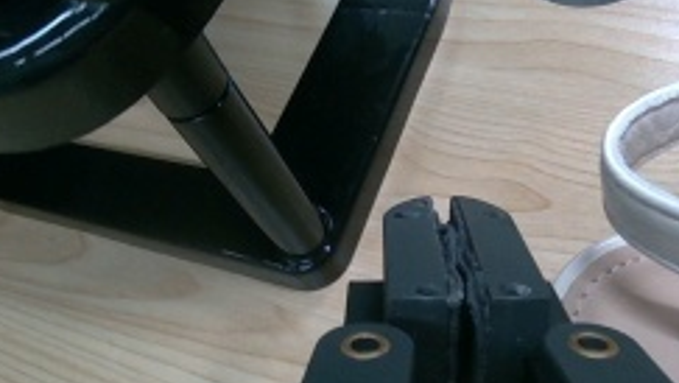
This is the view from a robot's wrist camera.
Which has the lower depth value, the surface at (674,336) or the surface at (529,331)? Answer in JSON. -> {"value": "surface at (529,331)"}
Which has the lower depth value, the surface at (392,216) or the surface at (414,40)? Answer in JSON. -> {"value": "surface at (392,216)"}
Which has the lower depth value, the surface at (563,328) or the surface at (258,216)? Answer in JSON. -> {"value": "surface at (563,328)"}
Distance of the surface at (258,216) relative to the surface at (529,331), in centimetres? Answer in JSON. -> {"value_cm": 9.5}
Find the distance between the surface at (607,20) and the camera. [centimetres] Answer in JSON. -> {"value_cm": 20.5}
